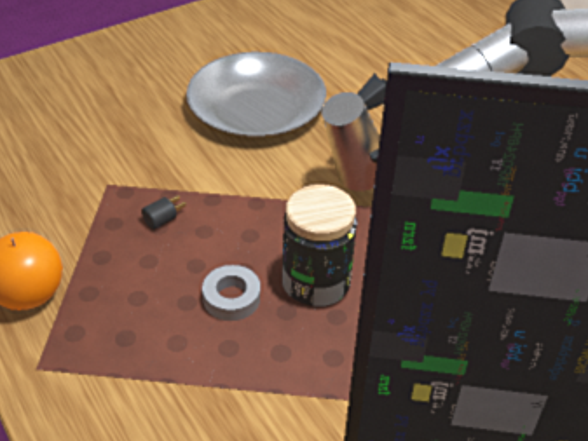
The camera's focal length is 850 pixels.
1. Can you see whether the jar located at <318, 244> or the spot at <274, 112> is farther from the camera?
The spot at <274, 112>
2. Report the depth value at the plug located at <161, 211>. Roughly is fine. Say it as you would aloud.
Ninety-four centimetres
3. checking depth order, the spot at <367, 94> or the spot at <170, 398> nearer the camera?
The spot at <170, 398>
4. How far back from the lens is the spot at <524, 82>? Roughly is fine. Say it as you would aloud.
Thirty-six centimetres
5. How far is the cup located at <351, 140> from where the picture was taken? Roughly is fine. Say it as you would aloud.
Eighty-nine centimetres
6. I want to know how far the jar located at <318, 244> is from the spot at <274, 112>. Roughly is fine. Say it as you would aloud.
Thirty-four centimetres
